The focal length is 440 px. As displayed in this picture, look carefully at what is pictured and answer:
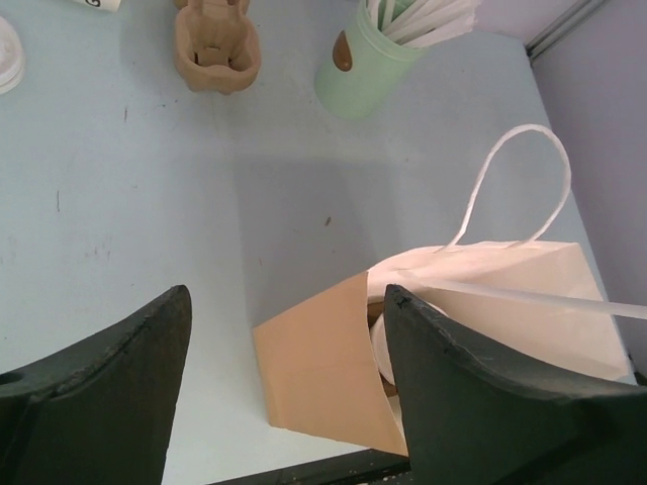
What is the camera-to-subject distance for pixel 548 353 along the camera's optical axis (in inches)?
15.53

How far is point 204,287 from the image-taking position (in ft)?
1.641

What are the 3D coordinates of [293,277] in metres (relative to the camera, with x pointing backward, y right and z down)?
(-0.552, -0.039, 0.044)

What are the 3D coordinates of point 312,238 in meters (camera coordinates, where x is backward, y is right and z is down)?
(-0.581, -0.016, -0.005)

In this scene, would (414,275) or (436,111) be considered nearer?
(414,275)

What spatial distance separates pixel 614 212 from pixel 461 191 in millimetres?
339

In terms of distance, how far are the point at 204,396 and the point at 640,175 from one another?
0.820 meters

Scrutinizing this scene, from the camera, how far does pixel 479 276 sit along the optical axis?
0.438 meters

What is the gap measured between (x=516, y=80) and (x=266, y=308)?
70.1 centimetres

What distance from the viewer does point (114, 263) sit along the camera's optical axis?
46.5 cm

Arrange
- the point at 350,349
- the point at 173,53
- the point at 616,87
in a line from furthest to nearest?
1. the point at 616,87
2. the point at 173,53
3. the point at 350,349

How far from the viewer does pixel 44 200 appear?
0.453 m

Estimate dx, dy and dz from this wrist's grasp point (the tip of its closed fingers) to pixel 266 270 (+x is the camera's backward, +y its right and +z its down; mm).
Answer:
(-390, -59, 16)

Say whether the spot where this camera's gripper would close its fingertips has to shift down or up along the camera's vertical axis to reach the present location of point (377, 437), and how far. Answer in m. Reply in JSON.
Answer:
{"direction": "down", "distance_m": 0.111}

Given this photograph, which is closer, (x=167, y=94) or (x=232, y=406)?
(x=232, y=406)

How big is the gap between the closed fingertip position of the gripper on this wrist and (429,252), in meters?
0.183

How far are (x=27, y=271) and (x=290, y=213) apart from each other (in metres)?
0.311

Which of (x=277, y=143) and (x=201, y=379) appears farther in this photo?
(x=277, y=143)

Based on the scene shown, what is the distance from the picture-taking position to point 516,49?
36.19 inches

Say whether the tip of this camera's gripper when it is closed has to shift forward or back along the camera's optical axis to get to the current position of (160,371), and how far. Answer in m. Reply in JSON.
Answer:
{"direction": "back", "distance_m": 0.038}

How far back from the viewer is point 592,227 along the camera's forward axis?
0.881 metres

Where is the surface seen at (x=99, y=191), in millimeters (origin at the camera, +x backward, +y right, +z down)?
(-482, -259, -59)

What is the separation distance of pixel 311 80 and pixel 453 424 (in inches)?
25.47

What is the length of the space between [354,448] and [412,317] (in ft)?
1.514

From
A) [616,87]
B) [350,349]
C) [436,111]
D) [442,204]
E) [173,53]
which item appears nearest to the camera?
[350,349]

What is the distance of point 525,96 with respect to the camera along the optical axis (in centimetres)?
88.1

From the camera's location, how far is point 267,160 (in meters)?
0.589
